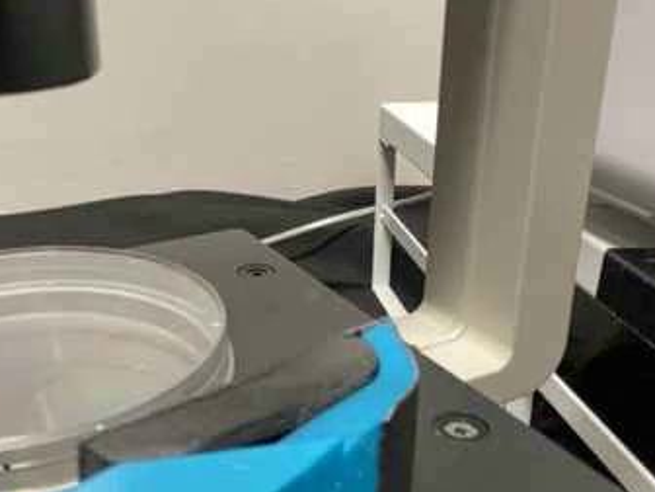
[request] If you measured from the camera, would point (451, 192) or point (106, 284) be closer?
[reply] point (106, 284)
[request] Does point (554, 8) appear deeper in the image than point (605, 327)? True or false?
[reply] false
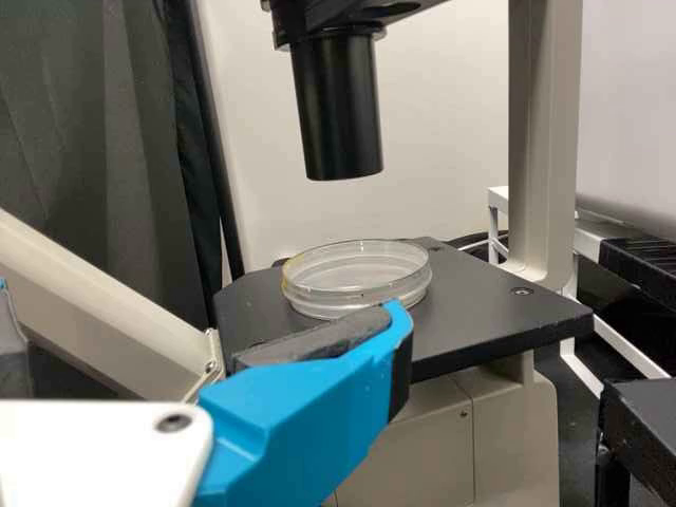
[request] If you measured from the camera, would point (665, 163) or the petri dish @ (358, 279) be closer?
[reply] petri dish @ (358, 279)
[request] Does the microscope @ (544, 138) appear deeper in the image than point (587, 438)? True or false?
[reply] false
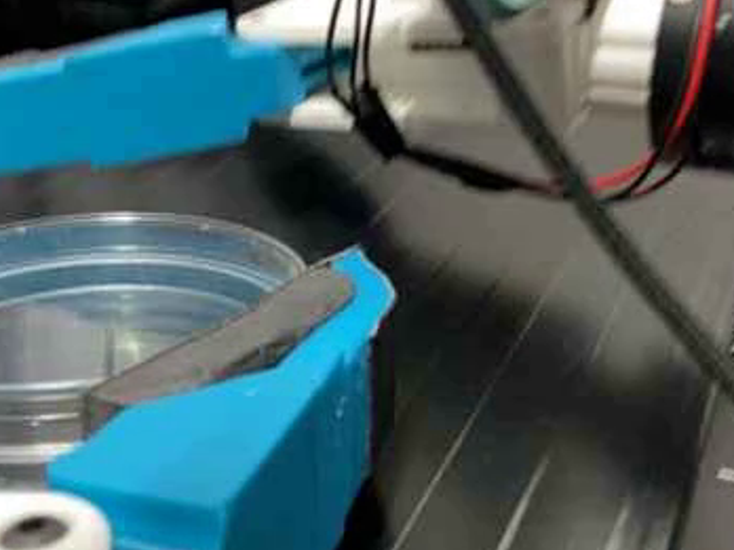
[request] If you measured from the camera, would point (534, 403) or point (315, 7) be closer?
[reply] point (534, 403)
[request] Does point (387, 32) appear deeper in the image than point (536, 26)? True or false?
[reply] true
